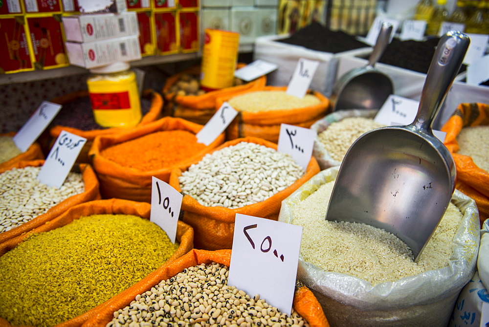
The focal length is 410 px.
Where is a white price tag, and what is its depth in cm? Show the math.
Pixel: (265, 259)
Endpoints: (255, 217), (280, 310)
Span in pixels = sqrt((280 - 255)^2 + (310 - 217)^2) = 96 px
Real span: about 13.4 cm
Distance from the camera = focal length * real span / span in pixels = 410 * 13.4 / 96 = 57.2 cm
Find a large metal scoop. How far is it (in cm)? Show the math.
Pixel: (404, 164)
Endpoints: (376, 227), (460, 33)
Span in pixels = sqrt((460 - 376)^2 + (227 - 33)^2) = 211 px
Real span: about 31.4 cm
Distance from the camera = focal length * real span / span in pixels = 410 * 31.4 / 211 = 61.0 cm
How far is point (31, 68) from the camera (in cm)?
85.3
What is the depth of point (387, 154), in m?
0.615
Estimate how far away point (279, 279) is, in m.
0.560
